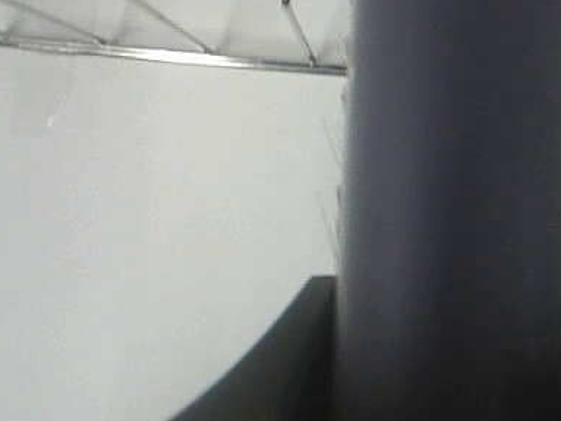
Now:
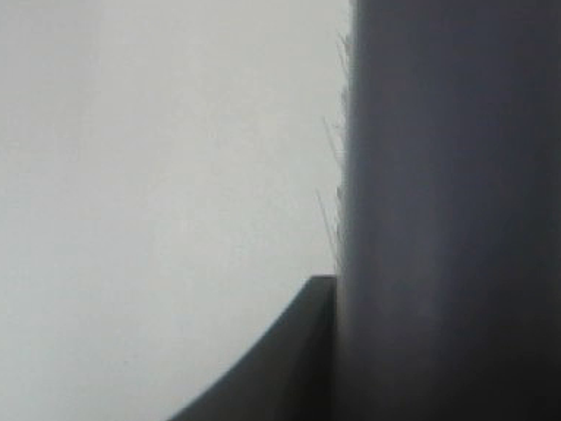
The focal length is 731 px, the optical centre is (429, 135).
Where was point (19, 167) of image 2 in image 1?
out of view
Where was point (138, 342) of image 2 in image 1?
out of view
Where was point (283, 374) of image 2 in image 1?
on the gripper
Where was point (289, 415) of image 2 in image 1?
on the gripper
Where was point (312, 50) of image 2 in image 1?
out of view
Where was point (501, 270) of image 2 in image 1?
moved
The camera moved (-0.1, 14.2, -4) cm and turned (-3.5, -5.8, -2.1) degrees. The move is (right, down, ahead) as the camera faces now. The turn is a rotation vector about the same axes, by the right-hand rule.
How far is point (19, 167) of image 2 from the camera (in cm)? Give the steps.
In image 1: out of view, so can't triangulate
Depth ~ 34.1 cm
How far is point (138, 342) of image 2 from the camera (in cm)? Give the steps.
In image 1: out of view, so can't triangulate
Depth ~ 34.5 cm
